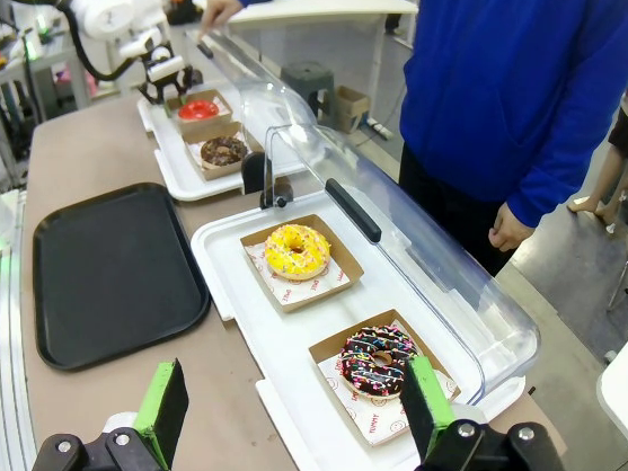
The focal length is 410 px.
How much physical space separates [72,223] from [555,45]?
2.714 ft

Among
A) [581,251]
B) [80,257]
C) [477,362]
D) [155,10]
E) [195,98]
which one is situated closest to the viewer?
[477,362]

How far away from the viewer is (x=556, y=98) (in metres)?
0.51

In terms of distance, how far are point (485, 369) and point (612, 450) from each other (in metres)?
1.39

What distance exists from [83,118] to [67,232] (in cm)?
45.1

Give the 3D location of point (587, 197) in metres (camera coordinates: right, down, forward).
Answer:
(1.650, -0.232, 2.074)

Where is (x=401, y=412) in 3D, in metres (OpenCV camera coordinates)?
(0.102, 0.206, 0.436)

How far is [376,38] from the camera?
2415mm

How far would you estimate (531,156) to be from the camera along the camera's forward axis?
1.966 ft

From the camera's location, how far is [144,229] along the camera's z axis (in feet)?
2.12

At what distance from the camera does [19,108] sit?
2039mm

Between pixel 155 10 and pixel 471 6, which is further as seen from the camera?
pixel 155 10

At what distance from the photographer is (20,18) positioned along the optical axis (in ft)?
4.70

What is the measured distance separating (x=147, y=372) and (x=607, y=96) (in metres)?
0.73

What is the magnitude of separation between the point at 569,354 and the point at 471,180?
1.16m

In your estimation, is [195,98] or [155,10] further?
[195,98]

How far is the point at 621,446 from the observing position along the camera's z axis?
3.532 feet

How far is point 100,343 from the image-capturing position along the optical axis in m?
0.49

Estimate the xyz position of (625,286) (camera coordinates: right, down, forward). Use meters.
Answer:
(1.581, 0.258, 1.643)

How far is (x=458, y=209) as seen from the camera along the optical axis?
841 millimetres

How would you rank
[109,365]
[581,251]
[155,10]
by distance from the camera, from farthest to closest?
[581,251], [155,10], [109,365]

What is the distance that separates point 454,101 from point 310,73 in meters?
2.09

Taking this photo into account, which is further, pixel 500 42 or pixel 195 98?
pixel 195 98
